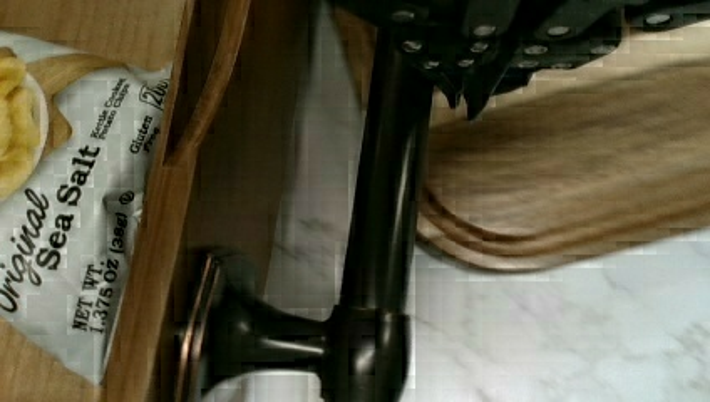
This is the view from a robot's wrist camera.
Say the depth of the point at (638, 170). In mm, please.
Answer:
228
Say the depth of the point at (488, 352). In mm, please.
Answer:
226
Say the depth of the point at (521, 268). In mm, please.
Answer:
226
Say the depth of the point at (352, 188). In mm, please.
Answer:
242
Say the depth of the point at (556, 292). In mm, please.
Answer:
228
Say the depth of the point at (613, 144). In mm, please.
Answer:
230
